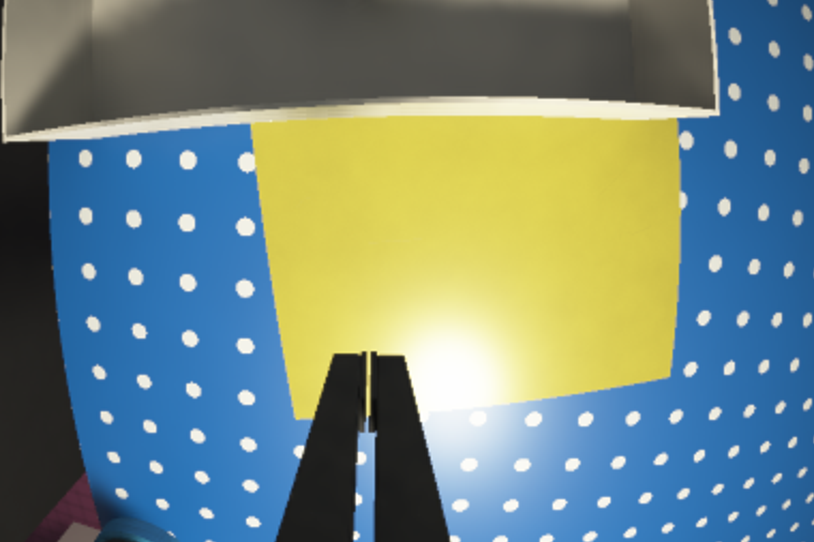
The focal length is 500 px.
Input: In this wrist-cam shot, should you move up or down to point straight at the bin seen at (247, 3)? Use a full sentence.
Output: In this camera frame, the fingers aim at the bin seen at (247, 3) once they move up.
Input: my fingertips and pixel (273, 472): how far apart in m? Tell me briefly.
Output: Distance from the fingertips to pixel (273, 472): 0.206 m.
Input: Gripper vs pixel (573, 371) in the camera picture: move up or move down to point straight at it? Use a full sentence.
Output: To aim directly at pixel (573, 371), the end effector must shift, in its own camera frame, down.
